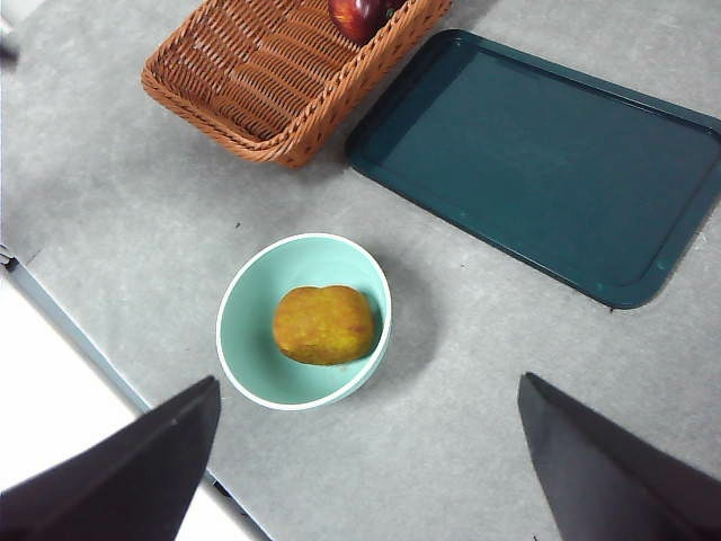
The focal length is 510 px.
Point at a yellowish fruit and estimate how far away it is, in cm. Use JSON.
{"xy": [323, 325], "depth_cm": 33.4}
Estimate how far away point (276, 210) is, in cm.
44.1
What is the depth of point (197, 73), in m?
0.490
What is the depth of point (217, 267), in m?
0.432
